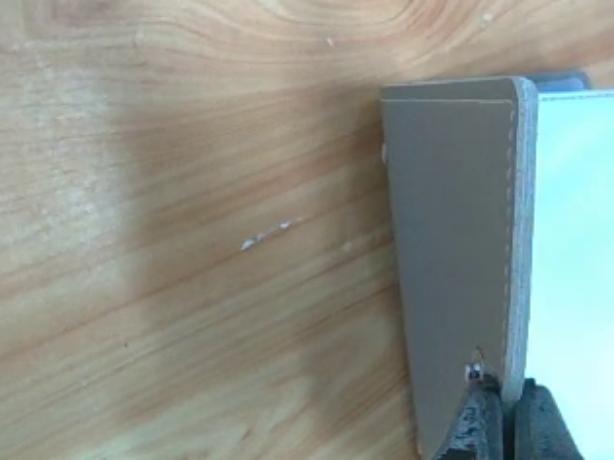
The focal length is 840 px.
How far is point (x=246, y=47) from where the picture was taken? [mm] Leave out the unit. 190
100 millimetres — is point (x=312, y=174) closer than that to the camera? No.
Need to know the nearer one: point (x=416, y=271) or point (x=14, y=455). point (x=14, y=455)
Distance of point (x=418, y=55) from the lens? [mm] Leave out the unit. 213
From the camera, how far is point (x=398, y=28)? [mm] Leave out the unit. 209
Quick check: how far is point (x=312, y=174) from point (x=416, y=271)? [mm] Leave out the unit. 33
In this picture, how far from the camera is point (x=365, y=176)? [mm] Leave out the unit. 207
